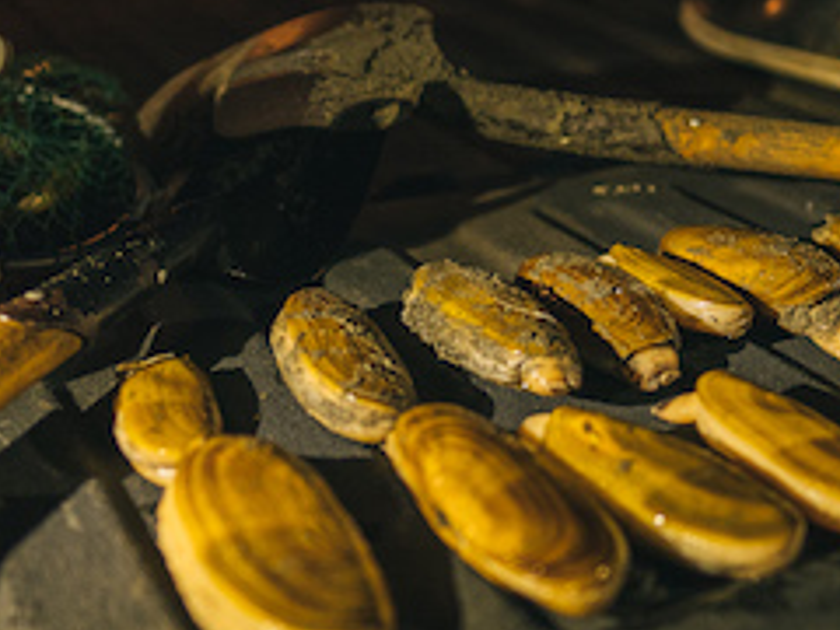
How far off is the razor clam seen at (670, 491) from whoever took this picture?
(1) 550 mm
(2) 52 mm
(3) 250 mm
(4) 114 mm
(1)
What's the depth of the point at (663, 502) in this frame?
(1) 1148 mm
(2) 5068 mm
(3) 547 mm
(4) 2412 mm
(3)
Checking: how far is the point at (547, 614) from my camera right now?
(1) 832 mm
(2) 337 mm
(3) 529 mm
(3)
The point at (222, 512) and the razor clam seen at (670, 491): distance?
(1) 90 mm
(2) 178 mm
(2)
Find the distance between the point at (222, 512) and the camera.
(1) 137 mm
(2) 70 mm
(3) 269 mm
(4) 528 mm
(4)
